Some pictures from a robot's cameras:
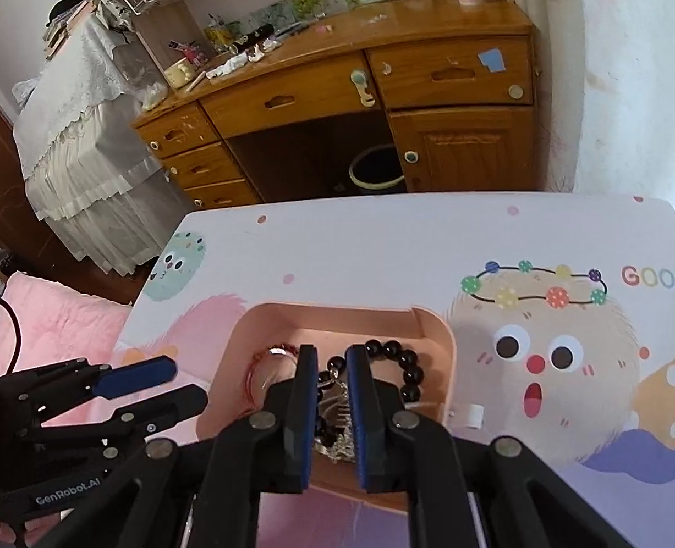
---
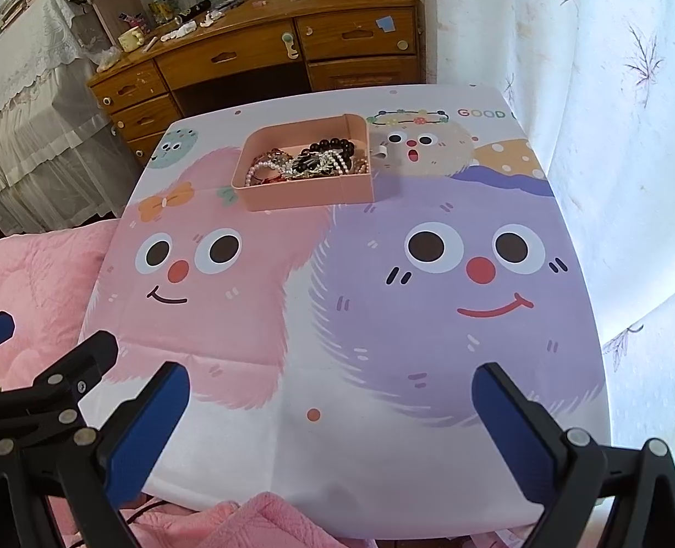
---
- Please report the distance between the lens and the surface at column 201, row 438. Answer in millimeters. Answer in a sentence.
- The estimated depth of the surface at column 201, row 438 from the camera is 297 mm.
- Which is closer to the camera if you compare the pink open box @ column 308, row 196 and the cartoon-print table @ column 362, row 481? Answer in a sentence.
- Looking at the pink open box @ column 308, row 196 and the cartoon-print table @ column 362, row 481, what sits nearer the lens is the cartoon-print table.
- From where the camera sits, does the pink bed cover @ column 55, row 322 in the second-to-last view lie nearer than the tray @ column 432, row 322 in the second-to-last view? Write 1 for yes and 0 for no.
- 0
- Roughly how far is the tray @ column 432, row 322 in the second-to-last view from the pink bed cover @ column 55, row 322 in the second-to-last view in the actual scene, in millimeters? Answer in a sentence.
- Taking depth into account, the tray @ column 432, row 322 in the second-to-last view and the pink bed cover @ column 55, row 322 in the second-to-last view are 1051 mm apart.
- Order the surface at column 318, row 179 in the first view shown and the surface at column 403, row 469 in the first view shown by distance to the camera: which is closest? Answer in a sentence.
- Looking at the surface at column 318, row 179 in the first view shown and the surface at column 403, row 469 in the first view shown, the camera sits closer to the surface at column 403, row 469 in the first view shown.
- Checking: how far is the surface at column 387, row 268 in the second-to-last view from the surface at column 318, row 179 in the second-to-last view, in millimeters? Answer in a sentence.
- As the crow flies, the surface at column 387, row 268 in the second-to-last view to the surface at column 318, row 179 in the second-to-last view is 1094 mm.
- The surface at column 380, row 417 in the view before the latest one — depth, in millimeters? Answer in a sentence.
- The surface at column 380, row 417 in the view before the latest one appears at a camera distance of 78 mm.
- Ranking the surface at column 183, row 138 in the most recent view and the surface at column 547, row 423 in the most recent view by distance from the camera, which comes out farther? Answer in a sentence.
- Of the surface at column 183, row 138 in the most recent view and the surface at column 547, row 423 in the most recent view, the one sitting further away is the surface at column 183, row 138 in the most recent view.
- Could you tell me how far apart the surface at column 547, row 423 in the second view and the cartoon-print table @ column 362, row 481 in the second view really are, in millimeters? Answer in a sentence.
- In the real scene, the surface at column 547, row 423 in the second view and the cartoon-print table @ column 362, row 481 in the second view are separated by 242 mm, point to point.
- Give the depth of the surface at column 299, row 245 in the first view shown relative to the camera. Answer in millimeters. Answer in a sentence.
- The distance from the camera to the surface at column 299, row 245 in the first view shown is 366 mm.
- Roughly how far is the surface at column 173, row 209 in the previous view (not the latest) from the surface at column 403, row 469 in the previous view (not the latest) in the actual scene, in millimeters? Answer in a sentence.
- Measured point to point, the surface at column 173, row 209 in the previous view (not the latest) and the surface at column 403, row 469 in the previous view (not the latest) are 1381 mm apart.
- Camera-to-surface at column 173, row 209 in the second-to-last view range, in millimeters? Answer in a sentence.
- The distance between the lens and the surface at column 173, row 209 in the second-to-last view is 1231 mm.
